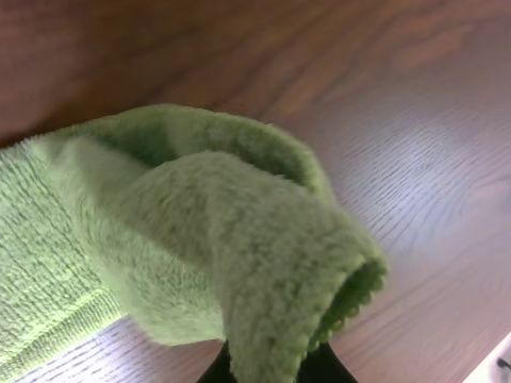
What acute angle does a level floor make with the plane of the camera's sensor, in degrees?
~32 degrees
